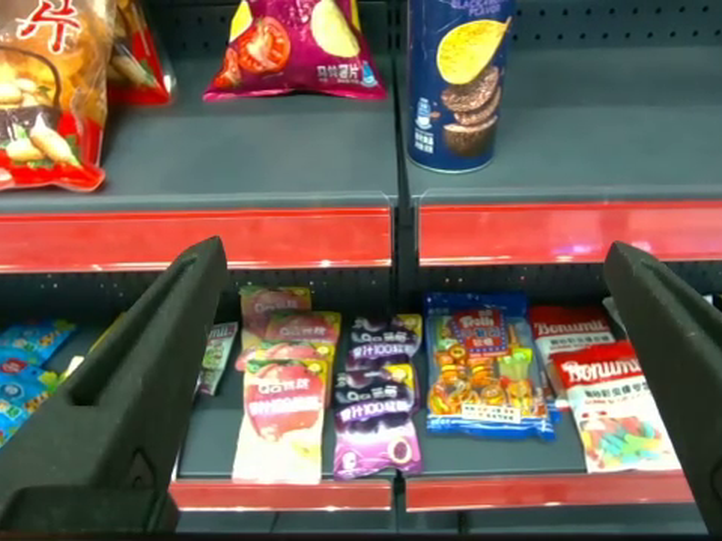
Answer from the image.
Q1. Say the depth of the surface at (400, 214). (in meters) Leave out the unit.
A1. 0.336

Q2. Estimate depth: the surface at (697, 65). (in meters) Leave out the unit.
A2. 0.492

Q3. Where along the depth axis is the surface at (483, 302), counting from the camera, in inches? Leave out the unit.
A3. 29.6

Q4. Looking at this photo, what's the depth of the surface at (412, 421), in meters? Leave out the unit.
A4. 0.646

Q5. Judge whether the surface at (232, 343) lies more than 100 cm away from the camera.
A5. no

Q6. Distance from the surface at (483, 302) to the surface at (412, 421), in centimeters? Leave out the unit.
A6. 22.1

